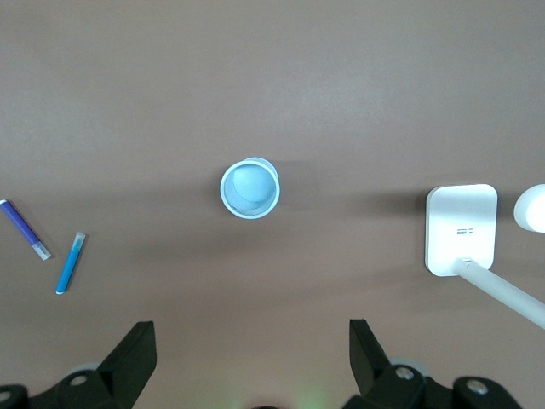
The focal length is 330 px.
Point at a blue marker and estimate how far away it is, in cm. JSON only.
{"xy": [78, 242], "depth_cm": 62.0}
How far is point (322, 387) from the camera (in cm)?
68.3
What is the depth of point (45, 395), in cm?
10.4
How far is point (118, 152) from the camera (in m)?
0.586
